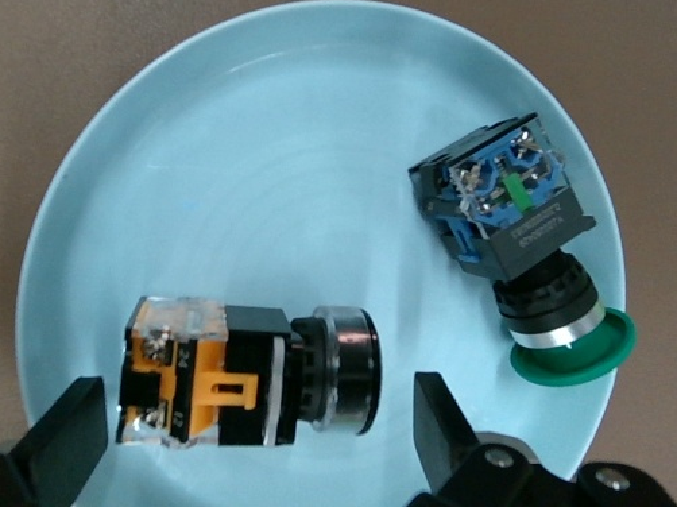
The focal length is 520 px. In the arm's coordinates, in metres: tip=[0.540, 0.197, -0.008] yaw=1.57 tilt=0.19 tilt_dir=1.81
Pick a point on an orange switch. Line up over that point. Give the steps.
Orange switch: pixel (244, 378)
Going straight down, the gripper lands at: (262, 386)
Error right in the image ~ -0.008 m
Error up in the image ~ 0.017 m
Image right, in the arm's axes = (cos(yaw), sin(yaw)) = (cos(1.57), sin(1.57)) = (0.001, 1.000)
Image up, in the arm's axes = (-sin(yaw), cos(yaw)) = (-1.000, 0.001)
Move = error right * image right + error up * image up = -0.008 * (0.001, 1.000) + 0.017 * (-1.000, 0.001) = (-0.017, -0.008) m
New position = tip + move = (0.540, 0.197) + (-0.017, -0.008) = (0.523, 0.189) m
Length of the move = sqrt((-0.017)**2 + (-0.008)**2) = 0.019 m
Lined up before moving (within 0.02 m)? 0.019 < 0.02, so yes
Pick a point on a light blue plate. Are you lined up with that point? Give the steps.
Light blue plate: pixel (263, 155)
Going straight down, the gripper lands at: (262, 386)
Error right in the image ~ 0.002 m
Error up in the image ~ 0.073 m
Image right, in the arm's axes = (cos(yaw), sin(yaw)) = (cos(1.57), sin(1.57)) = (0.001, 1.000)
Image up, in the arm's axes = (-sin(yaw), cos(yaw)) = (-1.000, 0.001)
Move = error right * image right + error up * image up = 0.002 * (0.001, 1.000) + 0.073 * (-1.000, 0.001) = (-0.073, 0.002) m
New position = tip + move = (0.540, 0.197) + (-0.073, 0.002) = (0.467, 0.199) m
Length of the move = sqrt((-0.073)**2 + 0.002**2) = 0.073 m
Lined up (within 0.02 m)? 0.073 >= 0.02, so no
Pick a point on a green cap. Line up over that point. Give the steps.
Green cap: pixel (575, 356)
Going straight down, the gripper lands at: (262, 386)
Error right in the image ~ 0.095 m
Error up in the image ~ 0.009 m
Image right, in the arm's axes = (cos(yaw), sin(yaw)) = (cos(1.57), sin(1.57)) = (0.001, 1.000)
Image up, in the arm's axes = (-sin(yaw), cos(yaw)) = (-1.000, 0.001)
Move = error right * image right + error up * image up = 0.095 * (0.001, 1.000) + 0.009 * (-1.000, 0.001) = (-0.009, 0.095) m
New position = tip + move = (0.540, 0.197) + (-0.009, 0.095) = (0.531, 0.292) m
Length of the move = sqrt((-0.009)**2 + 0.095**2) = 0.095 m
Lined up before moving (within 0.02 m)? 0.095 >= 0.02, so no
